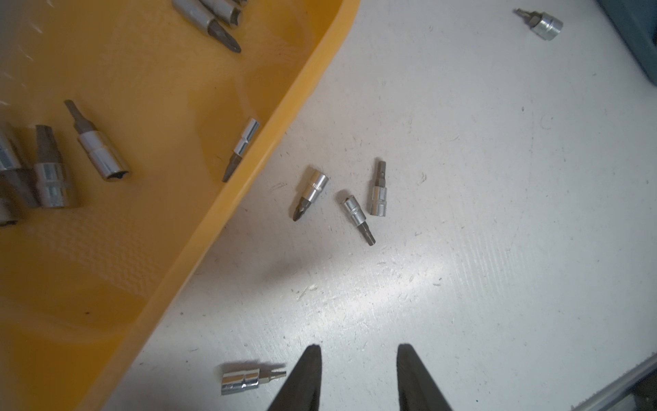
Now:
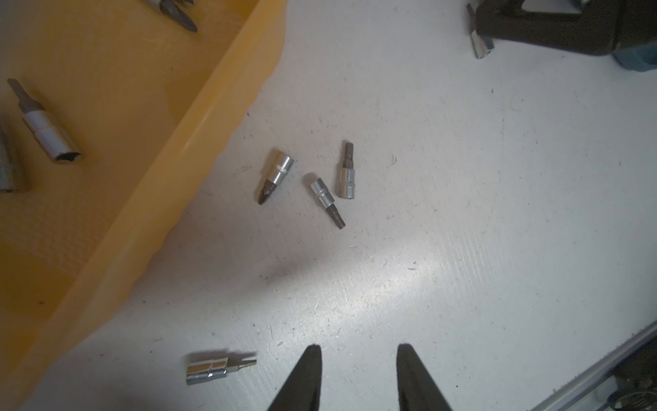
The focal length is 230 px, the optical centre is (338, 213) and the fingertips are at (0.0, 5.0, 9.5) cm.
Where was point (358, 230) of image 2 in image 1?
[386, 246]
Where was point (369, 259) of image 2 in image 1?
[396, 275]
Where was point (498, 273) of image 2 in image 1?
[521, 290]
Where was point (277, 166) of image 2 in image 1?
[312, 184]
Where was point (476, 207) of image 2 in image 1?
[502, 224]
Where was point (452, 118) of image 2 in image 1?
[482, 136]
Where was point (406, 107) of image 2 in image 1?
[437, 125]
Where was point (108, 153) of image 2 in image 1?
[152, 169]
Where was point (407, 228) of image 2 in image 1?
[434, 245]
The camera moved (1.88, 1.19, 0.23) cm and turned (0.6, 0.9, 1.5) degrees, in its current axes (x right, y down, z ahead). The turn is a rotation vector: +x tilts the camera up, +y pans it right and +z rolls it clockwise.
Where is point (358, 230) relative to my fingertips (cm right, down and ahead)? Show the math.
In image 1: (386, 246)
Lens distortion: small
Without the rotation = (386, 246) rotated by (-0.6, -0.9, -1.5) degrees = (383, 247)
Disparity in x = 383 − 358 = 25 px
Pixels from centre = 383 − 338 = 45 px
Depth = (focal length × move right − pixels from centre × move ahead) / disparity = (230 × 1.88 − 45 × 0.23) / 25 = (432.4 − 10.35) / 25 = 422.05 / 25 = 16.9 cm
Right of the camera = (x − centre x) × depth / focal length = (358 − 338) × 16.9 / 230 = 1.5 cm
Down from the camera = (y − centre y) × depth / focal length = (230 − 213) × 16.9 / 230 = 1.2 cm
From the fingertips = (right, down, depth) − fingertips = (1.5, 1.2, 16.9) − (0.0, 5.0, 9.5) = (1.5, -3.8, 7.4) cm
Between the fingers? no
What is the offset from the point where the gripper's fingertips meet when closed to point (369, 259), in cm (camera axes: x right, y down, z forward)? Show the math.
In image 1: (396, 275)
Lens distortion: small
Without the rotation = (396, 275) rotated by (-0.6, -0.9, -1.5) degrees = (394, 276)
Disparity in x = 394 − 369 = 25 px
Pixels from centre = 394 − 338 = 56 px
Depth = (focal length × move right − pixels from centre × move ahead) / disparity = (230 × 1.88 − 56 × 0.23) / 25 = (432.4 − 12.88) / 25 = 419.52 / 25 = 16.8 cm
Right of the camera ≈ 2.2 cm
Down from the camera ≈ 3.1 cm
From the fingertips = (right, down, depth) − fingertips = (2.2, 3.1, 16.8) − (0.0, 5.0, 9.5) = (2.2, -1.9, 7.3) cm
Between the fingers? no
